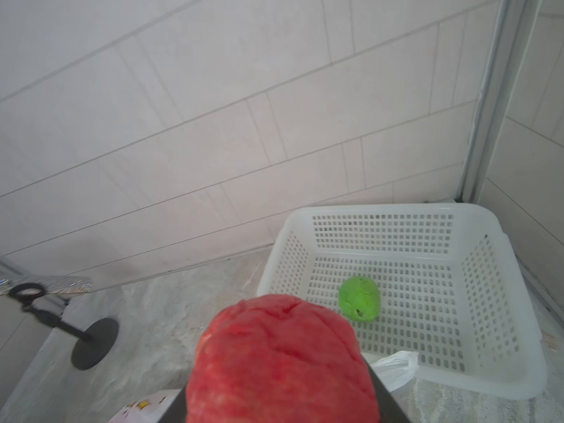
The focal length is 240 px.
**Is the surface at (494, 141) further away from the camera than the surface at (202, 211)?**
No.

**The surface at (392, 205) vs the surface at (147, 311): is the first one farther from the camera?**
No.

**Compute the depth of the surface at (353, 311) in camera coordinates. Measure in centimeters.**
The surface at (353, 311) sits about 41.1cm away.

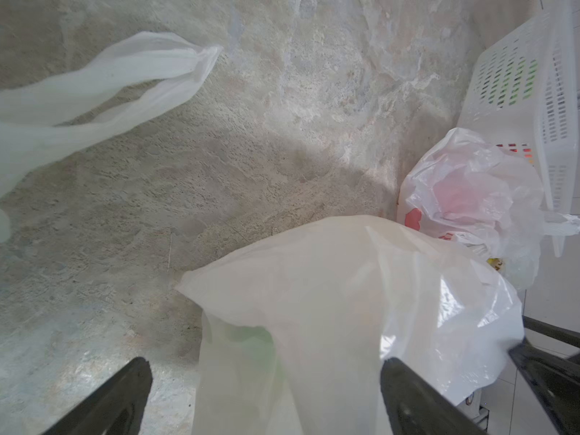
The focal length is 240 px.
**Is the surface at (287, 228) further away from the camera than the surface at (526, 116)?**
No.

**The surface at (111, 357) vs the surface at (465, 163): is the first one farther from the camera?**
No.

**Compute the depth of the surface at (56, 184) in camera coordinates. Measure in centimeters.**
The surface at (56, 184) sits about 11.5cm away.

